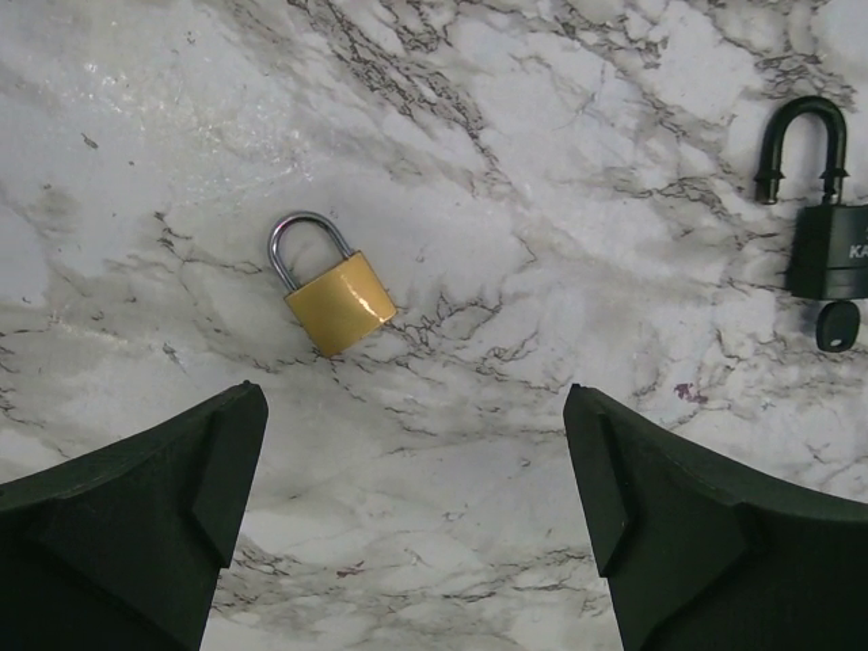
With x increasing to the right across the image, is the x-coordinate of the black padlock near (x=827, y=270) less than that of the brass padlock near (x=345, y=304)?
no
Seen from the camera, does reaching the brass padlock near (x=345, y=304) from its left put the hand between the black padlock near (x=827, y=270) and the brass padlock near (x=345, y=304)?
no
